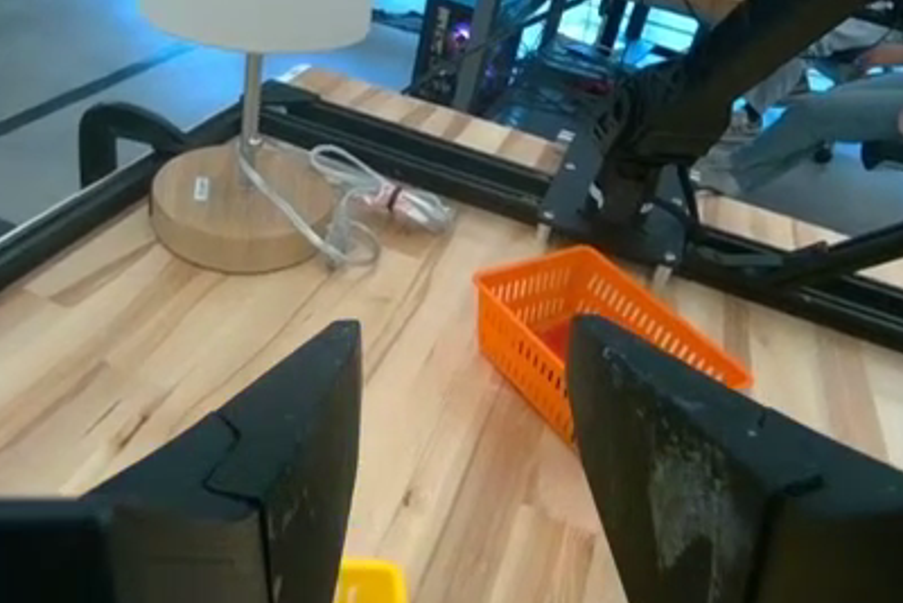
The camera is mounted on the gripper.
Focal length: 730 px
### Before grasping the yellow basket at (x=384, y=588), does the gripper need to go left? (yes/no)
yes

### The yellow basket at (x=384, y=588): still ahead of the fingertips after they advance 10 cm in the direction they face? (yes/no)
yes

### Vertically, in the gripper's view, how far is the yellow basket at (x=384, y=588) from the jaws' center line? Give it in centimetres. Number only. Use signs: + is up.
-18.5

